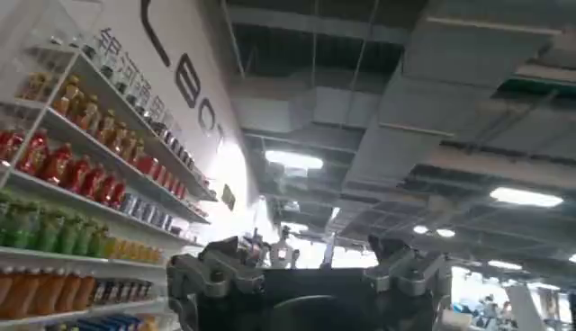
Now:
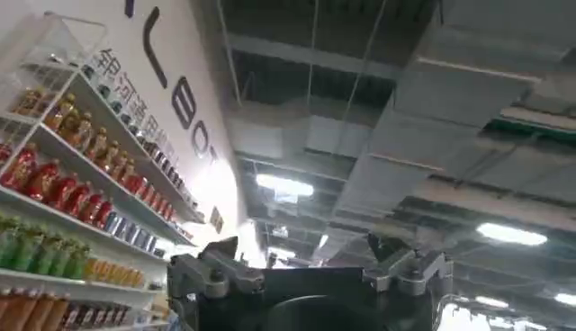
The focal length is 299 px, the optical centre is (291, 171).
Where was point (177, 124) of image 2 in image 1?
[183, 103]
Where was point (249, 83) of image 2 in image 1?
[252, 57]
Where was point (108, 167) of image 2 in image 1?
[118, 149]
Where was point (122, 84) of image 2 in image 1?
[125, 64]
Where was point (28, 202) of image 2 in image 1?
[46, 186]
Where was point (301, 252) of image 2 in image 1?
[314, 224]
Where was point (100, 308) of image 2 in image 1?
[124, 284]
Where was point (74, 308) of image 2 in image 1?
[100, 284]
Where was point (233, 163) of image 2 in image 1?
[241, 140]
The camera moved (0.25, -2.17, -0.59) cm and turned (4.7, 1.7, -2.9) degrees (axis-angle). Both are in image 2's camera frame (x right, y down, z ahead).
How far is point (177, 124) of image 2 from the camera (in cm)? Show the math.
Same point in image 1: (183, 103)
Lens distortion: small
Corrected for the turn = (183, 103) rotated by (-4.7, -1.7, 2.9) degrees = (178, 122)
Disparity in y = 122 − 124 = -2 px, too small to triangulate
Estimated depth ≈ 359.8 cm
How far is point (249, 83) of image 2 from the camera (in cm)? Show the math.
Same point in image 1: (252, 57)
Lens distortion: small
Corrected for the turn = (252, 57) rotated by (-4.7, -1.7, 2.9) degrees = (249, 82)
Disparity in y = 82 − 83 = -1 px, too small to triangulate
Estimated depth ≈ 490.2 cm
